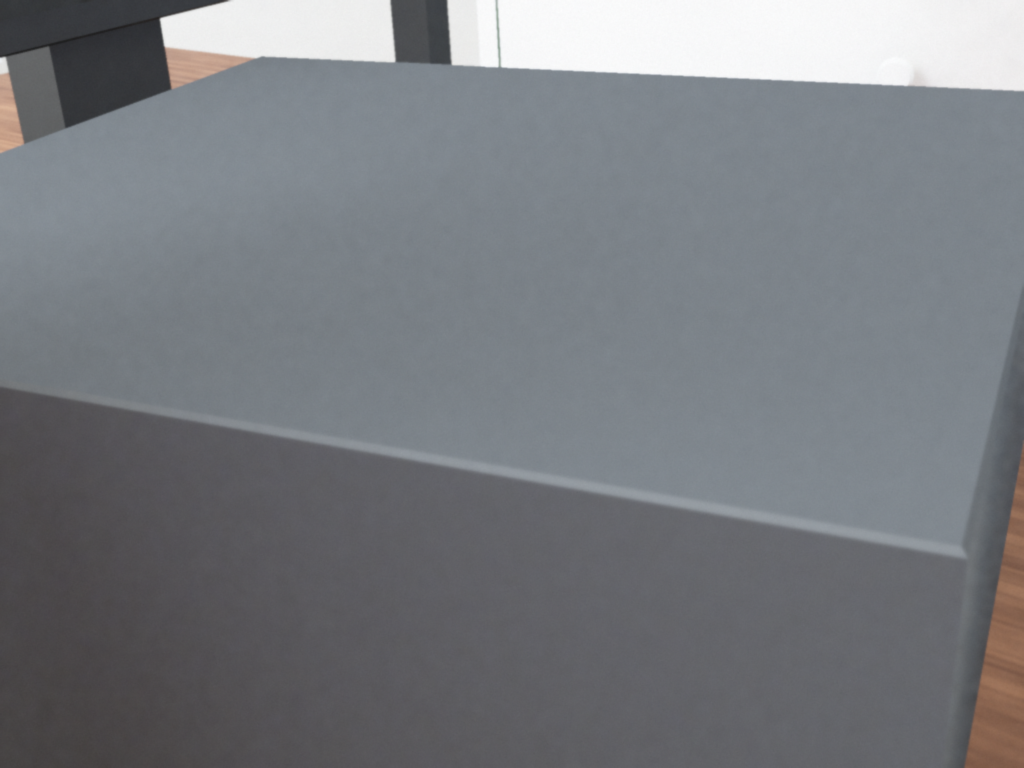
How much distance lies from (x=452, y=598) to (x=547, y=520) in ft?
0.064

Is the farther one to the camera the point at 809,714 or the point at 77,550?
the point at 77,550

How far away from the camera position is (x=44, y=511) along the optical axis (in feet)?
0.617

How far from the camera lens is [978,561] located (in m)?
0.159

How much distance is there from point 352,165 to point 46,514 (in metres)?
0.109

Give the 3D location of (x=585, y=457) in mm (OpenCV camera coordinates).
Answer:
(9, 9, 153)

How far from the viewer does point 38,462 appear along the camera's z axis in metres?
0.184

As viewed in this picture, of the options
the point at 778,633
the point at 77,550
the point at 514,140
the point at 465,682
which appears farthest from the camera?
the point at 514,140

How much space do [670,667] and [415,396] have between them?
0.048 meters

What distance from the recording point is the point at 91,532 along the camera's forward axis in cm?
18.6

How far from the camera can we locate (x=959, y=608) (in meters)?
0.134

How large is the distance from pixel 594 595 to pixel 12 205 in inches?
6.33

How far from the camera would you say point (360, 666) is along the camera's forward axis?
0.175m

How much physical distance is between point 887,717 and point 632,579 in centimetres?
3.2

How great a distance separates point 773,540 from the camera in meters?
0.140

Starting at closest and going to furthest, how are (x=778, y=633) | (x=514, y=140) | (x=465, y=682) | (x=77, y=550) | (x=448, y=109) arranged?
(x=778, y=633)
(x=465, y=682)
(x=77, y=550)
(x=514, y=140)
(x=448, y=109)

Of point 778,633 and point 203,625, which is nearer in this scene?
point 778,633

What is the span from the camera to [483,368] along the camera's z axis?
17.6 cm

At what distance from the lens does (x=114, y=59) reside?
1.604ft

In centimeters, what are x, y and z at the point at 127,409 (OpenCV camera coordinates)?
(-5.1, 0.3, 17.2)

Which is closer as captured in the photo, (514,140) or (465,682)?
(465,682)

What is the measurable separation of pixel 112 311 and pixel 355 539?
0.210ft

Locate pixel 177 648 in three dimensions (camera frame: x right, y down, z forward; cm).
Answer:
(-4.9, 3.8, 18.9)
